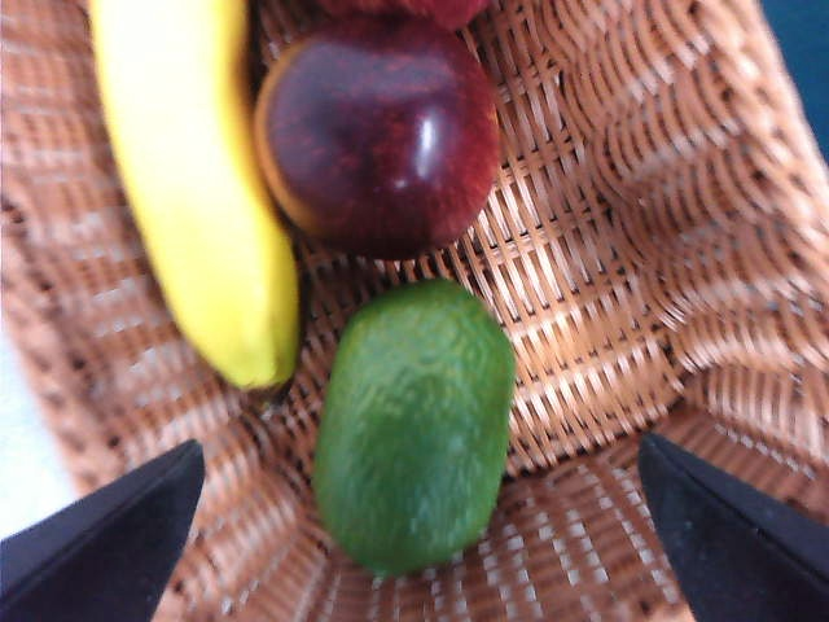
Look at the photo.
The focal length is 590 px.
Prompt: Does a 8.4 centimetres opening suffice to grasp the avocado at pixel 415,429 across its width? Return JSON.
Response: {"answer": true}

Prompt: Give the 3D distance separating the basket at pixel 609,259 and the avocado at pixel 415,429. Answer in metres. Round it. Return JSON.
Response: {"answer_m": 0.09}

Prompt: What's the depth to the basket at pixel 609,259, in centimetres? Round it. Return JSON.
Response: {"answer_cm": 19}

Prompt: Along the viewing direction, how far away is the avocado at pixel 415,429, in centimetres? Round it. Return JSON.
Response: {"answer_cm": 14}

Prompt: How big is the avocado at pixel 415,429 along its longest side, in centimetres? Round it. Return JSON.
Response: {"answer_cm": 8}

